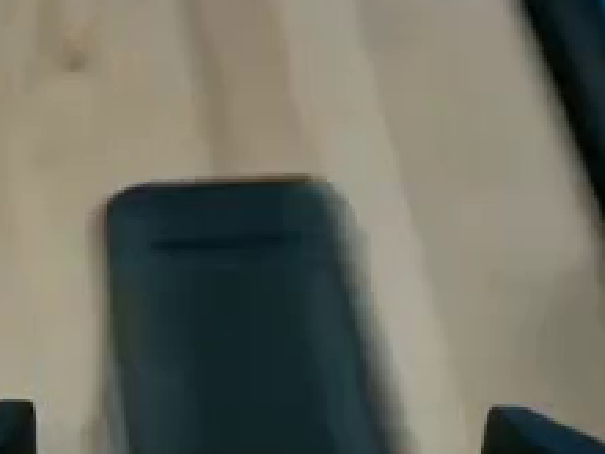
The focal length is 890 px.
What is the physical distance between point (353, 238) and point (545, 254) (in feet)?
0.16

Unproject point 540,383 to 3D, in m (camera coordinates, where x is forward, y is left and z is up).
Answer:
(0.208, -0.052, -0.035)

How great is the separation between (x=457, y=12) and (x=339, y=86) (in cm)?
4.9

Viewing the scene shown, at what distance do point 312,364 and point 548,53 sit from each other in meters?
0.19

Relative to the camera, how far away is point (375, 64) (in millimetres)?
250

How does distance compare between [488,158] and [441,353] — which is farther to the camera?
[488,158]

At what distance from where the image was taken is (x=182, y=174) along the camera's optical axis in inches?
8.48

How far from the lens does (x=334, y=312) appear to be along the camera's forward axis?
10.6cm

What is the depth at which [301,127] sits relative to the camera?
232 millimetres

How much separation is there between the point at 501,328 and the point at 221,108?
0.284ft

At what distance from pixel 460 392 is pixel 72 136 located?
10.8 centimetres

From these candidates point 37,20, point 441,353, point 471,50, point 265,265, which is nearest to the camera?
point 265,265

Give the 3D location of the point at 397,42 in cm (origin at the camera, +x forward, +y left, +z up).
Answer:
(25.6, -2.5, 5.0)

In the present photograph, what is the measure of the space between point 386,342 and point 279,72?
0.262 ft

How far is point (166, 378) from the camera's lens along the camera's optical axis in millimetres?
96

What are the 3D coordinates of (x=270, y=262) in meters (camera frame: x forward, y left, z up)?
(0.107, 0.004, -0.004)

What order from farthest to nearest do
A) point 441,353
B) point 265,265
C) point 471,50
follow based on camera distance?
point 471,50 > point 441,353 > point 265,265

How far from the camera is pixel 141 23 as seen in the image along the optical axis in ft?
0.78

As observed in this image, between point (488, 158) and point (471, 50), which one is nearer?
point (488, 158)

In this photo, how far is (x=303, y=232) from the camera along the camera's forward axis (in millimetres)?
111

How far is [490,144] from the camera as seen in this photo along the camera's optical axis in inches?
9.60

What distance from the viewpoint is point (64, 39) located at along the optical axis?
23.0cm

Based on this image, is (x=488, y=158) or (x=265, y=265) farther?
(x=488, y=158)
